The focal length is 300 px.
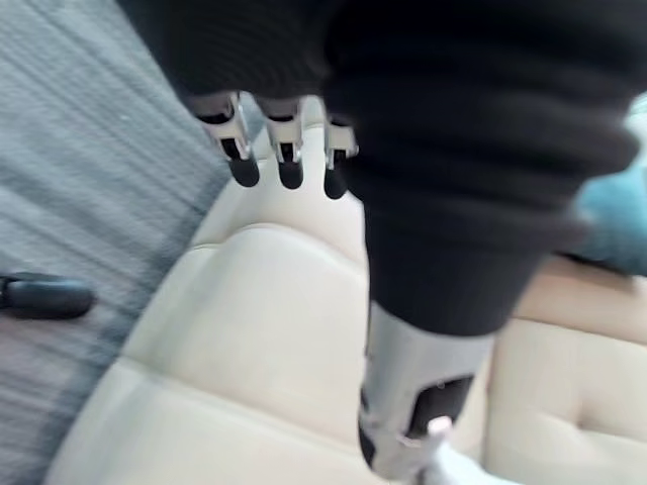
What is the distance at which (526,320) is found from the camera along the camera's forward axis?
65.6cm

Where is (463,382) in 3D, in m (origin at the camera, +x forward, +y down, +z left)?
(0.076, 0.032, -0.033)

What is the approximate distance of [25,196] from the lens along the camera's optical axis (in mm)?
453

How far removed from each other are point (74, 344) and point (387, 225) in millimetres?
589

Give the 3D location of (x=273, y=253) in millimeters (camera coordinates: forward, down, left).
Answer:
(299, 1, 57)

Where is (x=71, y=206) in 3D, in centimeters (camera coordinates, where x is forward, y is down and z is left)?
(48.7, -7.3, 41.3)

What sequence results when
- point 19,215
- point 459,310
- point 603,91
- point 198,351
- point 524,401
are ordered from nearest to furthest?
1. point 603,91
2. point 459,310
3. point 198,351
4. point 19,215
5. point 524,401

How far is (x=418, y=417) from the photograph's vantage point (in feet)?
0.270

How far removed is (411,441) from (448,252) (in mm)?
64

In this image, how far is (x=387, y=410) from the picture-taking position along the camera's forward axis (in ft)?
0.277

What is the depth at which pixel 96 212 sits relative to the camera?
0.506 meters

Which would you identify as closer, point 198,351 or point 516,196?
point 516,196

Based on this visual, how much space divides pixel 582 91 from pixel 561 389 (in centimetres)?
72.7

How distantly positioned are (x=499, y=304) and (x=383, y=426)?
5.1 centimetres

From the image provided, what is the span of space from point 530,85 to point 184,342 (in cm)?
30.0

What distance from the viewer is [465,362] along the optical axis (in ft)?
0.233

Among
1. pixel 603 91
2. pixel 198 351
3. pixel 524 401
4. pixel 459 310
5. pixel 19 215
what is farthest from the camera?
pixel 524 401

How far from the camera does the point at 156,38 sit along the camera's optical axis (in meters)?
0.063

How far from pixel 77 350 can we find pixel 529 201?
61.1 centimetres

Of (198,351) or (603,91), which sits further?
(198,351)

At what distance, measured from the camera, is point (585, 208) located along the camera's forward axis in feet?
1.918

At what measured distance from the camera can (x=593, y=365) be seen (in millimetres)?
583

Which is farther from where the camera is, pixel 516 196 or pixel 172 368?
pixel 172 368
